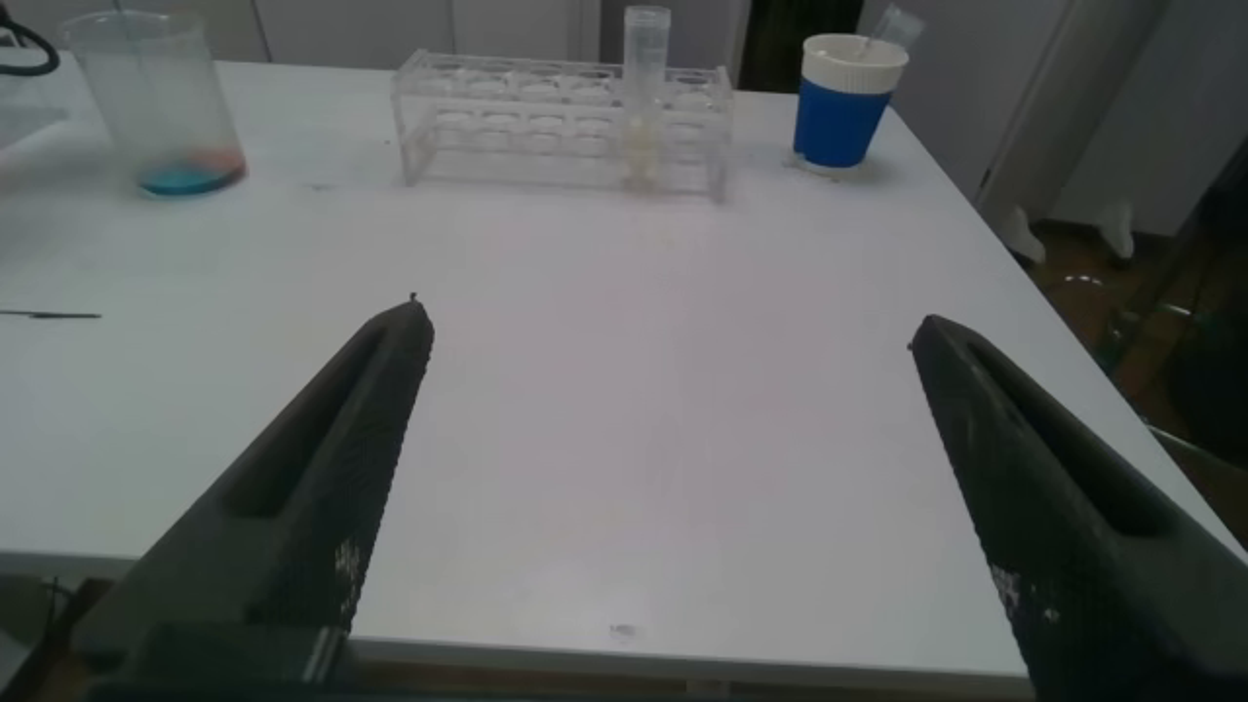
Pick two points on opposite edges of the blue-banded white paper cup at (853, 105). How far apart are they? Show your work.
Real size: about 6.2 cm
Endpoints: (800, 100), (883, 108)
Size in pixels = sqrt((883 - 800)^2 + (108 - 100)^2) = 83 px
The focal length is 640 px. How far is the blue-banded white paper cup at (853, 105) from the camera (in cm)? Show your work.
Distance from the camera = focal length * real size / size in pixels = 640 * 6.2 / 83 = 47.8 cm
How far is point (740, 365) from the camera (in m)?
0.337
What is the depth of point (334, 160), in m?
0.497
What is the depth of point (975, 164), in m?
1.533
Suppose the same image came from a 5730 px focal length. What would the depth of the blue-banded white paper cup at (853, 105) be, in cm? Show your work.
Distance from the camera = focal length * real size / size in pixels = 5730 * 6.2 / 83 = 428.0 cm
